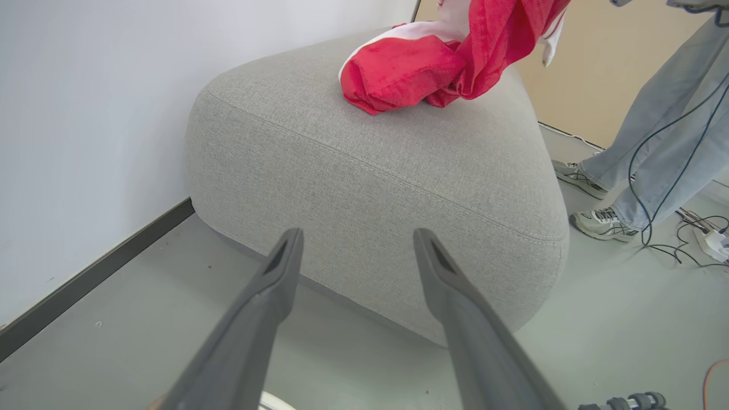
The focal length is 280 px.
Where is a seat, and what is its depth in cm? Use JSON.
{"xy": [369, 170], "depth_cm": 30.5}
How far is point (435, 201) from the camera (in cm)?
29.6
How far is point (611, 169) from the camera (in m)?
0.987
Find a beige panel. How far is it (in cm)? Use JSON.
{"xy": [597, 67], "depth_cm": 128.8}
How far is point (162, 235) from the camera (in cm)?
52.4
